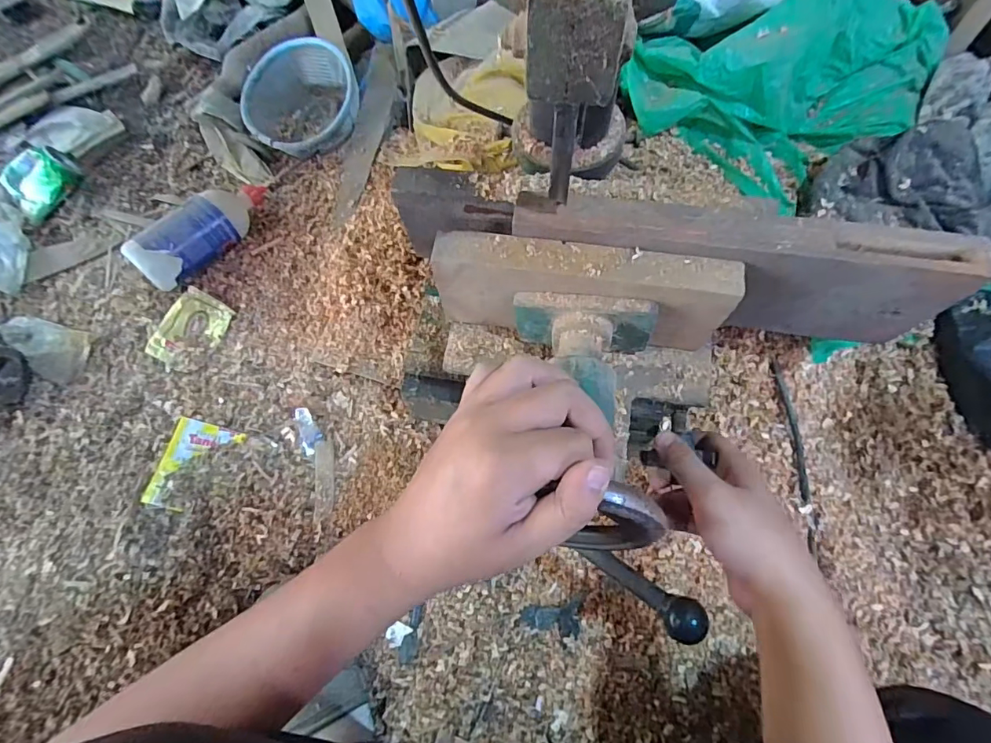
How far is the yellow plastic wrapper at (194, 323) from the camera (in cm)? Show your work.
Opposite edges: (217, 300), (167, 370)
Real size ≈ 11.0 cm
Size in the image = √((217 - 167)² + (370 - 300)²) = 86 px
Focal length ≈ 480 px
Depth = focal length · real size / size in the image = 480 · 11.0 / 86 = 61.4 cm
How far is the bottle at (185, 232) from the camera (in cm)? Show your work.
Opposite edges: (140, 272), (263, 186)
Real size ≈ 19.8 cm
Size in the image = √((263 - 140)² + (272 - 186)²) = 150 px
Depth = focal length · real size / size in the image = 480 · 19.8 / 150 = 63.4 cm
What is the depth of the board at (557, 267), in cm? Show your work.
Opposite edges: (431, 273), (735, 308)
Real size ≈ 23.4 cm
Size in the image = √((735 - 431)² + (308 - 273)²) = 306 px
Depth = focal length · real size / size in the image = 480 · 23.4 / 306 = 36.7 cm
